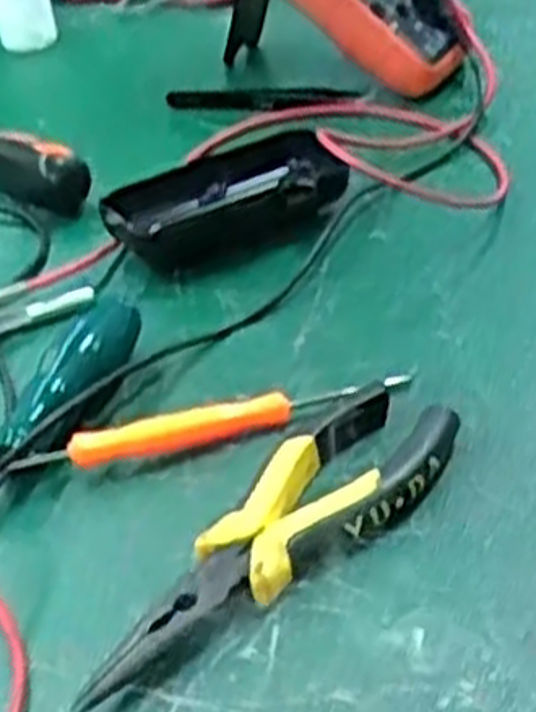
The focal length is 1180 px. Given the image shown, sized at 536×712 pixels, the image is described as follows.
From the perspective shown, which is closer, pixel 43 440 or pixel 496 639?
pixel 496 639

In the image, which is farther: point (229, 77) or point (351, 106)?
point (229, 77)

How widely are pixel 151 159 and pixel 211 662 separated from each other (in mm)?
374

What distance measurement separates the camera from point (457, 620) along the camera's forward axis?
1.138 feet

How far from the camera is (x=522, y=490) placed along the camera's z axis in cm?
39.0

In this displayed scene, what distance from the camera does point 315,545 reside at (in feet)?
1.23

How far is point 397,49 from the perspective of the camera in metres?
0.61

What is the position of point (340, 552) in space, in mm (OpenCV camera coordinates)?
(23, 63, 374)

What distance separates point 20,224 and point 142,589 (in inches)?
10.04

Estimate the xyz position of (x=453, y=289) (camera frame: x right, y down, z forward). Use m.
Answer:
(0.077, -0.027, 0.487)

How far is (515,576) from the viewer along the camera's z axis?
1.174ft

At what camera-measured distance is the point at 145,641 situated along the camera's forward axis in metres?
0.34

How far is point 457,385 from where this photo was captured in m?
0.43

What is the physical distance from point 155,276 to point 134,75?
24.5 cm

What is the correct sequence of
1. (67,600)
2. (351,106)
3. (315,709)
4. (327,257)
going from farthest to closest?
(351,106) > (327,257) > (67,600) > (315,709)

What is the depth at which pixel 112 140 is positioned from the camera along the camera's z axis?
0.69 metres

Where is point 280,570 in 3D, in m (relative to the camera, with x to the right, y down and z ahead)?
(0.004, 0.065, 0.355)

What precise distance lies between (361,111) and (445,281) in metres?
0.16

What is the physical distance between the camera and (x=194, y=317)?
0.49m

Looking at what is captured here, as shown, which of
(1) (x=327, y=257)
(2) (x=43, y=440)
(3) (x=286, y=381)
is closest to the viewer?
(2) (x=43, y=440)

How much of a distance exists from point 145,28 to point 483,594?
1.706ft

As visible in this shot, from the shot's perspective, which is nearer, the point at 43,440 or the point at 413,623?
the point at 413,623

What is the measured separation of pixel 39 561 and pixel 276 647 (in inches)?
3.53
